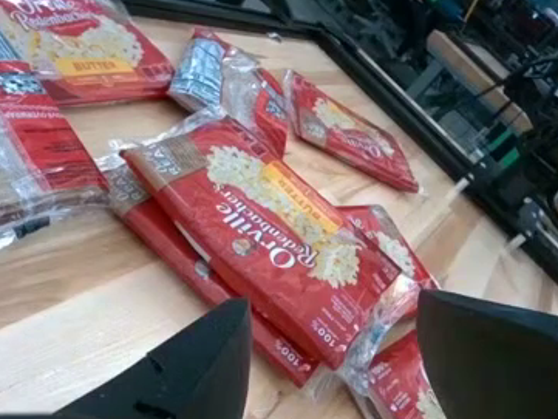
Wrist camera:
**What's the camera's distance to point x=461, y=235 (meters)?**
0.582 m.

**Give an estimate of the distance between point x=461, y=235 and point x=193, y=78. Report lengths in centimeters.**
36.1 cm.

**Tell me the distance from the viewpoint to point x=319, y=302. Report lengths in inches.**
11.0 in.

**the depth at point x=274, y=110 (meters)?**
0.458 m.

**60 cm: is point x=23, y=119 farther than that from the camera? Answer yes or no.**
No.

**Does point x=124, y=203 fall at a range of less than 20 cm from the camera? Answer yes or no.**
No.

